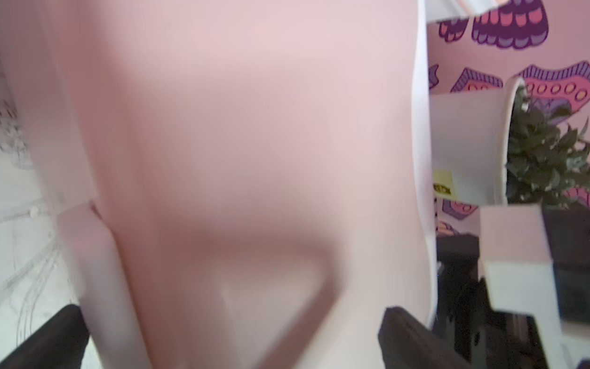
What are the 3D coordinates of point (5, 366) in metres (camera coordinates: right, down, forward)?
(-0.059, 0.035, 0.059)

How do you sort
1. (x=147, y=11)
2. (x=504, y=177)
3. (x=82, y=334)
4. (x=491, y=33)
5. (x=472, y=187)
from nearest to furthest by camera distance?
(x=147, y=11)
(x=82, y=334)
(x=504, y=177)
(x=472, y=187)
(x=491, y=33)

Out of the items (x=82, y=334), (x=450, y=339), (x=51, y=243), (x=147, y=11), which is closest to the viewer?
(x=147, y=11)

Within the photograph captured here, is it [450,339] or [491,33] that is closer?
[450,339]

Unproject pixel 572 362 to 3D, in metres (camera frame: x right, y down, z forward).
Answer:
(0.101, 0.060, 0.149)

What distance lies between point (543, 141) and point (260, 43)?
433mm

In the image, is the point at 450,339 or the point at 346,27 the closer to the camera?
the point at 346,27

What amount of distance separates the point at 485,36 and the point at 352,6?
56.8 centimetres

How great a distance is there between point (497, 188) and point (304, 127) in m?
0.388

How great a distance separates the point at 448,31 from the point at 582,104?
203mm

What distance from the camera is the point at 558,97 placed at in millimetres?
531

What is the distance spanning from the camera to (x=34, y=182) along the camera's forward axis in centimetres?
15.5

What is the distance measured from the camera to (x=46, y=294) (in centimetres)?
16.9

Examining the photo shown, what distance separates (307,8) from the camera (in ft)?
0.243

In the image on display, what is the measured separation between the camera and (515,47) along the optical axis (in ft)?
1.747

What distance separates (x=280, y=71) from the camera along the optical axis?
0.069 meters

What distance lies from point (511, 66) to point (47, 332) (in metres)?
0.647

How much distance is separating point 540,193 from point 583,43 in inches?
9.52

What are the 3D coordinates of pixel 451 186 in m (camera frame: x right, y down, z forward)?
(0.191, -0.002, 0.445)

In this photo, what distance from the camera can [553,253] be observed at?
138 mm

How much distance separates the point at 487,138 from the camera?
1.308ft

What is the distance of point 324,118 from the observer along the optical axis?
0.085m

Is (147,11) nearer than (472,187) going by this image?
Yes
